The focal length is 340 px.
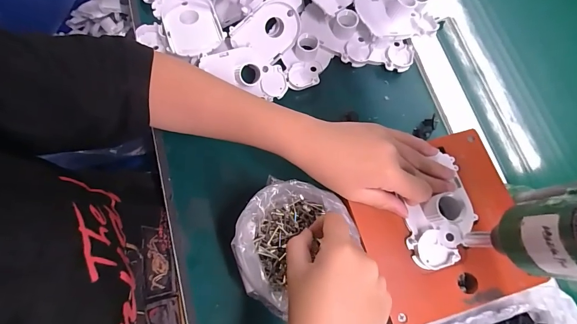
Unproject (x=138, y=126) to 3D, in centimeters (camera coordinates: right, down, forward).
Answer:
(-16.3, -3.9, 35.2)

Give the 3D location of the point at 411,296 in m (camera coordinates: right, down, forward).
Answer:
(0.107, 0.117, 0.309)

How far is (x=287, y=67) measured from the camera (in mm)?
419

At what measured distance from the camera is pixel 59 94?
0.821ft

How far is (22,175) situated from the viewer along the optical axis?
220 mm

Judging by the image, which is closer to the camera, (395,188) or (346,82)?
(395,188)

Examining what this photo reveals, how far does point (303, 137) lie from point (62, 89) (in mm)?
201

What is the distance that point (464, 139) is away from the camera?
35.1 cm

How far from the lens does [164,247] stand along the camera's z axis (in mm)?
366

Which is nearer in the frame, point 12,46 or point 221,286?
point 12,46

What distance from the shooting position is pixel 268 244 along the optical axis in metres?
0.302

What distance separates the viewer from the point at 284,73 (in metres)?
0.416

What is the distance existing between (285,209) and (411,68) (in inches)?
10.67

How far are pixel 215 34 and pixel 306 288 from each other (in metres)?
0.297

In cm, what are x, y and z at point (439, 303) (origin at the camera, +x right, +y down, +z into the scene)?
(13.0, 12.2, 30.9)

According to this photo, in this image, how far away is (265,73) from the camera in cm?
40.5

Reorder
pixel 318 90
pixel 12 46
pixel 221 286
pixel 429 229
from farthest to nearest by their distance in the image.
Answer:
pixel 318 90
pixel 221 286
pixel 429 229
pixel 12 46

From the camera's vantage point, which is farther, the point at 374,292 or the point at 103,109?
the point at 103,109

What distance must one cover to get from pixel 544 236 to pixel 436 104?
27.6 centimetres

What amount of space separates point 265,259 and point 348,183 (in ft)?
0.322

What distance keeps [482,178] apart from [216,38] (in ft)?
1.045

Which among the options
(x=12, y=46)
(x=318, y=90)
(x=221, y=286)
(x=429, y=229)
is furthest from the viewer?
(x=318, y=90)

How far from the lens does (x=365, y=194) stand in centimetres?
30.4
